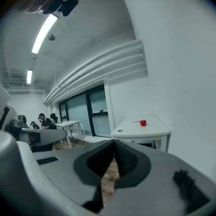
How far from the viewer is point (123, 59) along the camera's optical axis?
3.881 feet

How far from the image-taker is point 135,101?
50.28 inches

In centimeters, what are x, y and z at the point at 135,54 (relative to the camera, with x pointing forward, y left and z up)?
(98.3, -52.8, 108.3)

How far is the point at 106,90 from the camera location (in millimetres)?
1562

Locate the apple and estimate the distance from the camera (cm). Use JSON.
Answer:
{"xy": [143, 122], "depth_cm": 68.2}

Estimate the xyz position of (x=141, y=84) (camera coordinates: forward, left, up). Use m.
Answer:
(1.192, -0.702, 0.493)

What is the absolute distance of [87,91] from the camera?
223.7 cm

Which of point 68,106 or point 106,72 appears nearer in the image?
point 106,72

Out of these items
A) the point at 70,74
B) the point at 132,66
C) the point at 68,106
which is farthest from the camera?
the point at 68,106

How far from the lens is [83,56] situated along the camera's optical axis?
70.93 inches

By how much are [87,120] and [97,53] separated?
7.464 feet

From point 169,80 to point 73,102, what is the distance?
10.508ft

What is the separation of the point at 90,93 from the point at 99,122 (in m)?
1.071

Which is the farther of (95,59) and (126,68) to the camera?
(126,68)

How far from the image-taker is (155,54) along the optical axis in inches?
17.18

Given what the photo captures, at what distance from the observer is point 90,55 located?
166.8cm

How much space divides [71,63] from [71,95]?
1.325m

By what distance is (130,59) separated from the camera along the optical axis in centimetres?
115.9
